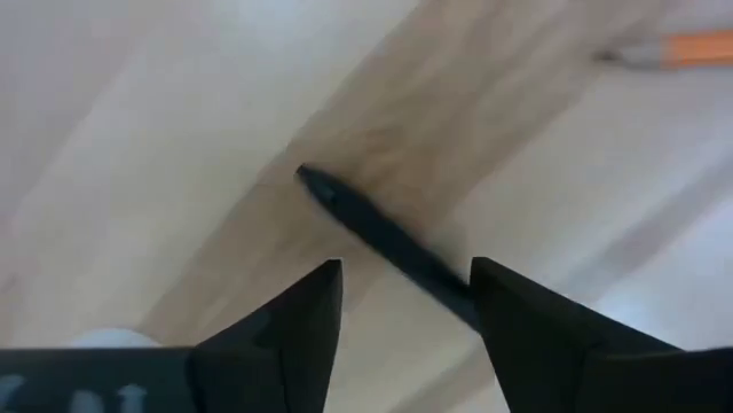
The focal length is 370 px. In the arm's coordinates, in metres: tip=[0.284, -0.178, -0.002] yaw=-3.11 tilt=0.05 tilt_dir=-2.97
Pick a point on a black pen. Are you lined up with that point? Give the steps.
Black pen: at (384, 234)
Going straight down, the gripper lands at: (404, 274)
Error right in the image ≈ -0.007 m
Error up in the image ≈ 0.013 m
Image right, in the arm's axes = (cos(yaw), sin(yaw)) = (cos(-3.11), sin(-3.11)) = (-1.000, -0.032)
Image up, in the arm's axes = (-sin(yaw), cos(yaw)) = (0.032, -1.000)
Move = error right × image right + error up × image up = -0.007 × (-1.000, -0.032) + 0.013 × (0.032, -1.000) = (0.007, -0.013) m
Goal = tip + move = (0.284, -0.178) + (0.007, -0.013) = (0.291, -0.191) m
Distance to move = √(0.007² + (-0.013)²) = 0.015 m
Lined up (within 0.02 m)? 0.015 < 0.02, so yes
